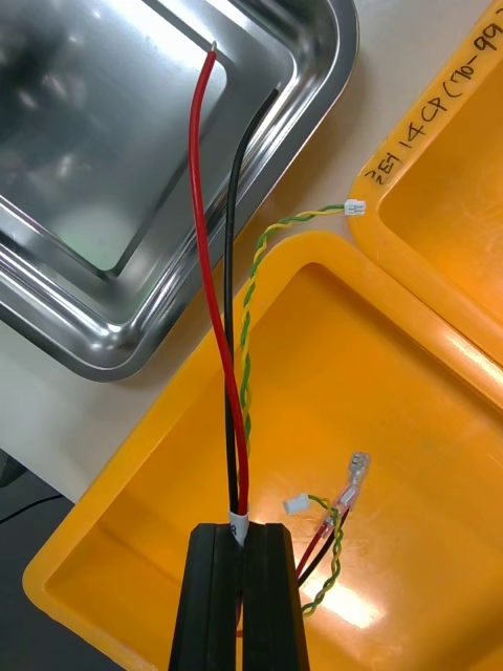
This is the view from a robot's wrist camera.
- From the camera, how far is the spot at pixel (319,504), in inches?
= 11.9
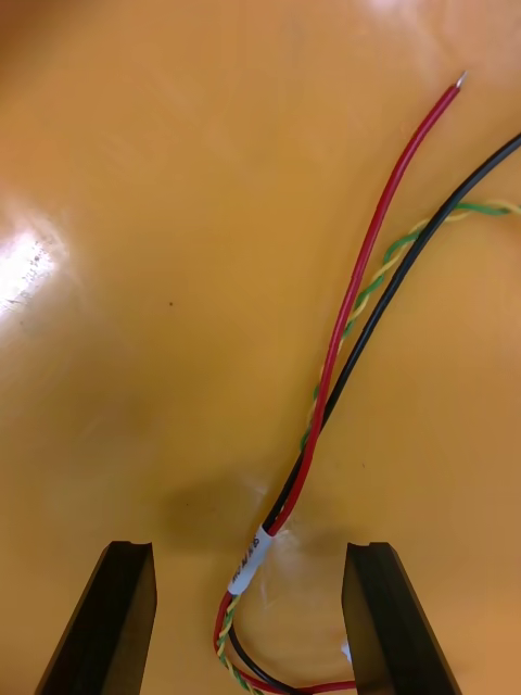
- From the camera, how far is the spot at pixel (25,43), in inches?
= 2.9
